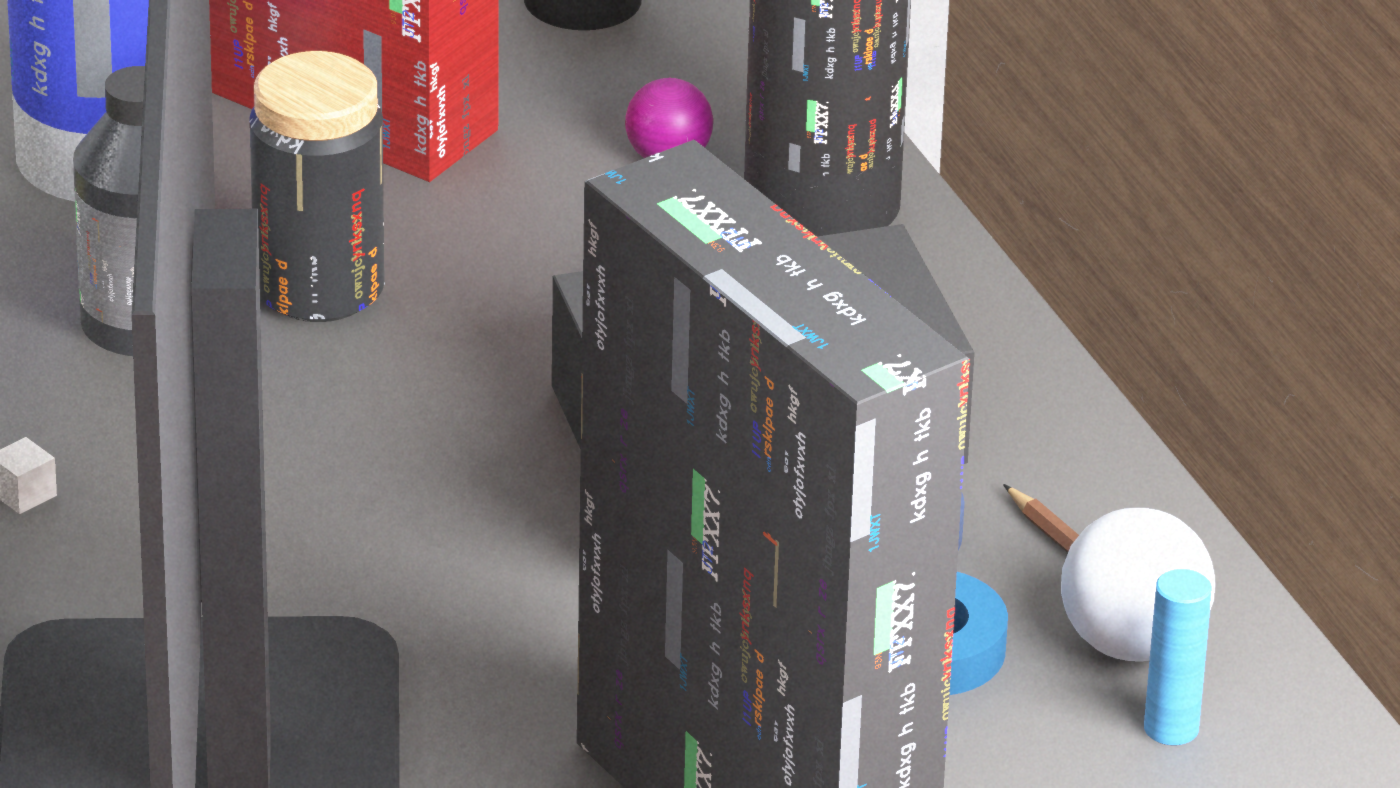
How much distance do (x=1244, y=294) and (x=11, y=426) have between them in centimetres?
72.3

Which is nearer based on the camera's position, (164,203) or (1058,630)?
(164,203)

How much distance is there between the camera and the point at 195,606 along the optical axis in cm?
241.6

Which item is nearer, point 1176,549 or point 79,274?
point 1176,549

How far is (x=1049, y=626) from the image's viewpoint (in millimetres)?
2648

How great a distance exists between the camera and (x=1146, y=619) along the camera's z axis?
2.589 m

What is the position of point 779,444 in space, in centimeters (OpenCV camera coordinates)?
(3.1, 2.0, 234.4)

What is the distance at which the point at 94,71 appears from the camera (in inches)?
112.24

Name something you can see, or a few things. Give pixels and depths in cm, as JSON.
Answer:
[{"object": "box", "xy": [758, 497], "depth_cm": 237.2}, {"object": "cylinder", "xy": [1177, 656], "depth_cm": 255.4}]

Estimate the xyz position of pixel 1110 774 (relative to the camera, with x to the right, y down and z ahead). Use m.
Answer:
(0.175, 0.162, 2.567)

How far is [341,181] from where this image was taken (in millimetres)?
2770

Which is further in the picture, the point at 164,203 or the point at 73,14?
the point at 73,14

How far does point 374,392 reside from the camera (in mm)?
2777

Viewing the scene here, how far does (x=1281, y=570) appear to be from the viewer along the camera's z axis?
3.184m

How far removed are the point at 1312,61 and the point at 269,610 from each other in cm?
67.2

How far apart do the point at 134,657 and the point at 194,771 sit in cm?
21.8

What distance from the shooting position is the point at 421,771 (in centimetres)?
255.8

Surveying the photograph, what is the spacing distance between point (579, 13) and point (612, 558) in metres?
0.593
